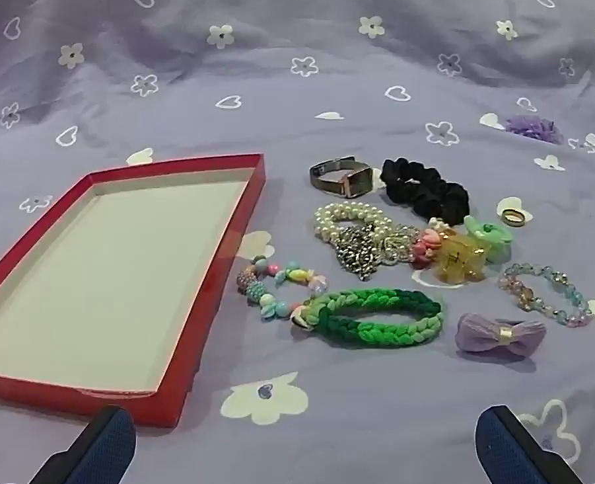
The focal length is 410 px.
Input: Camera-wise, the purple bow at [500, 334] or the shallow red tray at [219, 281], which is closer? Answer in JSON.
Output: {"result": "purple bow"}
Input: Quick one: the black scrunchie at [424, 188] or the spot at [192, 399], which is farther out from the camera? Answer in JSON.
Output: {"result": "black scrunchie at [424, 188]"}
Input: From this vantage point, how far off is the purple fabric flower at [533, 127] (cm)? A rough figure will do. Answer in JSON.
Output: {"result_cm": 46}
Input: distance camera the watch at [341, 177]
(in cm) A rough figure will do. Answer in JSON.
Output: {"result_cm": 40}
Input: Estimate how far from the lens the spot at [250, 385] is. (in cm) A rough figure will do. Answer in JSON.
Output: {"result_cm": 19}
